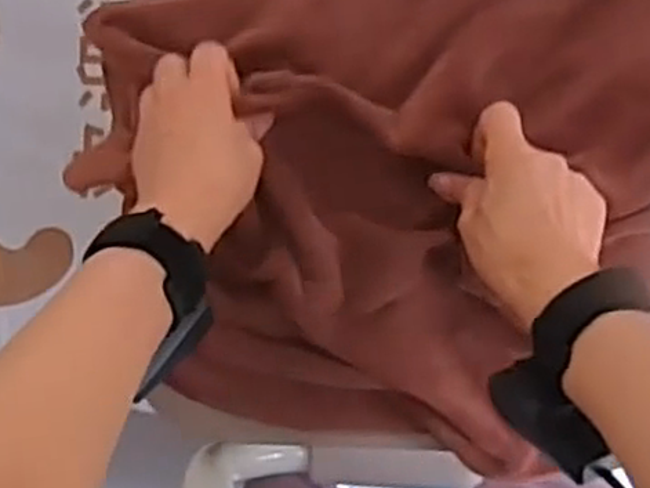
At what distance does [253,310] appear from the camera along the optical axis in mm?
582

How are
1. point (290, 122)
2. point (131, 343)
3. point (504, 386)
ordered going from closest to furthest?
1. point (131, 343)
2. point (504, 386)
3. point (290, 122)

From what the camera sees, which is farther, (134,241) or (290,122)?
(290,122)

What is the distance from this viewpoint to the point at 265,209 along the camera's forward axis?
0.587 metres

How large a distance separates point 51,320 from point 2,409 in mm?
46

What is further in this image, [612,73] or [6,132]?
[6,132]

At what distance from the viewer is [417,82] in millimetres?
586

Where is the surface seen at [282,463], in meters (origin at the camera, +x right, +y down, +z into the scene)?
(-0.029, 0.150, 0.669)

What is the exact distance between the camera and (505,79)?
0.587 metres

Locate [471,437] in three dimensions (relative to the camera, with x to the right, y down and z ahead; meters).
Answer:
(0.087, 0.115, 0.591)

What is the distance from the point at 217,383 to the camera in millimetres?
575

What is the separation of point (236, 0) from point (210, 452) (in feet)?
0.948

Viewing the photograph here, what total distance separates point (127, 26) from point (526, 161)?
24.9 centimetres

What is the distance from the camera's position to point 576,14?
0.586m

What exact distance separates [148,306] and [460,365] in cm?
22.7

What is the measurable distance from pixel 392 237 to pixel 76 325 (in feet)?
0.782

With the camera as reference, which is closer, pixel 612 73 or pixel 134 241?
pixel 134 241

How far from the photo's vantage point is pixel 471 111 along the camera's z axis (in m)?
0.582

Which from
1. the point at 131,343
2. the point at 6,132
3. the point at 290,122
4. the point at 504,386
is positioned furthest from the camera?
the point at 6,132

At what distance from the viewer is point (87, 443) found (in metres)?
0.392

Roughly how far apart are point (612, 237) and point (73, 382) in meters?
0.347

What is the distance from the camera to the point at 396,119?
0.574 meters

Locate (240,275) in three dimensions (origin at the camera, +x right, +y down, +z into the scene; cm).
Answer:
(-5.0, 1.9, 58.3)
